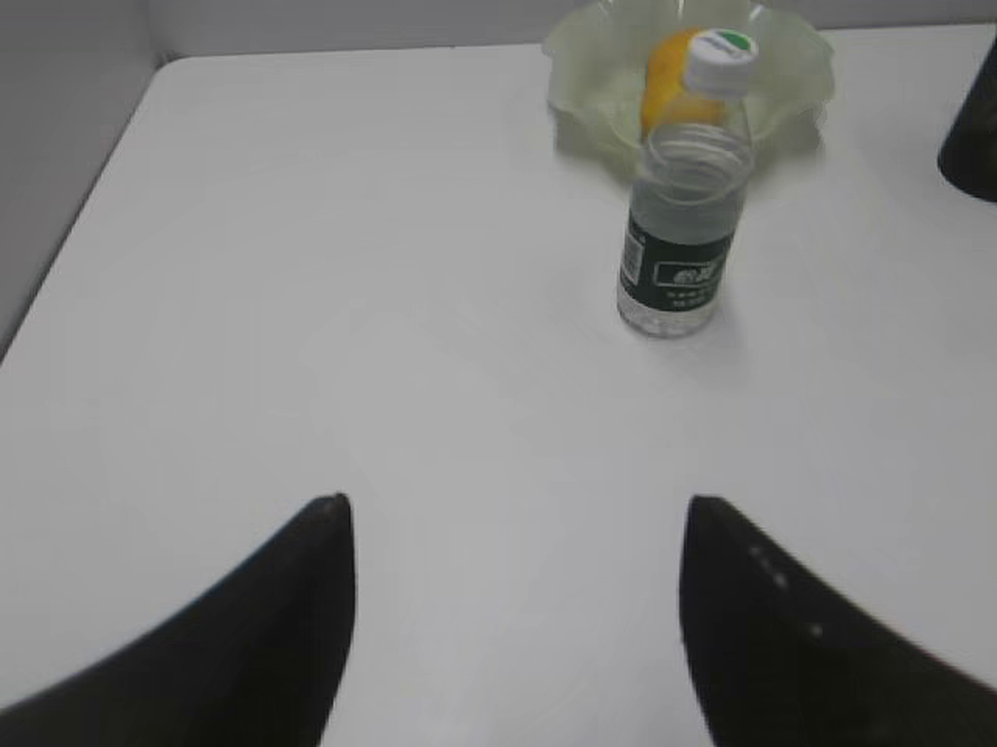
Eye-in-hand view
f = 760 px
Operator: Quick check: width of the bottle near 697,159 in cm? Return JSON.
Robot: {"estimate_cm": 5.3}
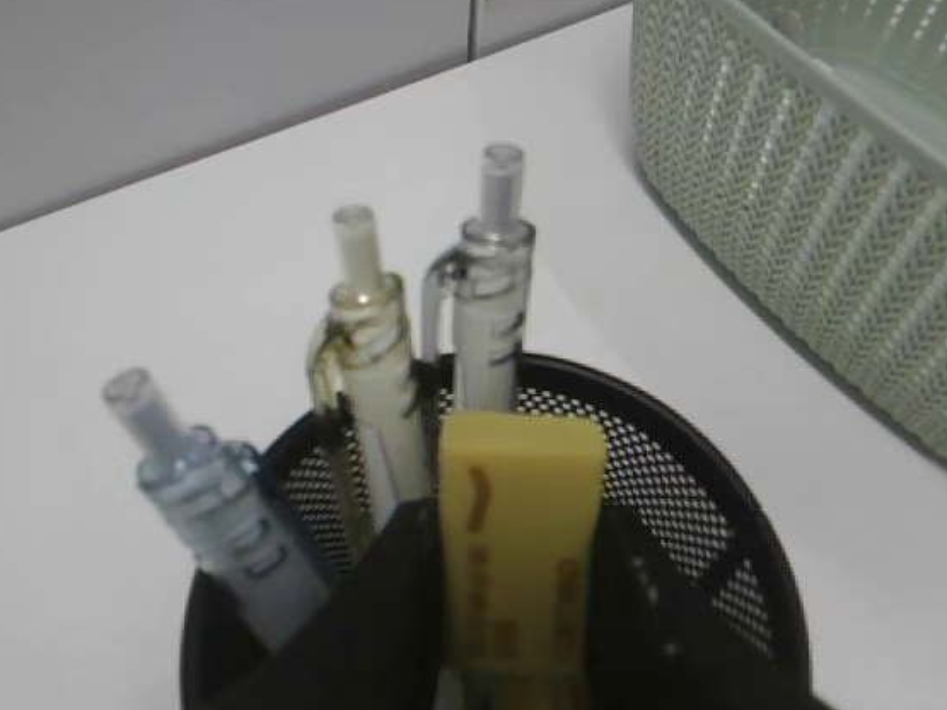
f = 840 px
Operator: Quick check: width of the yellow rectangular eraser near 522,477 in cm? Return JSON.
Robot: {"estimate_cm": 1.8}
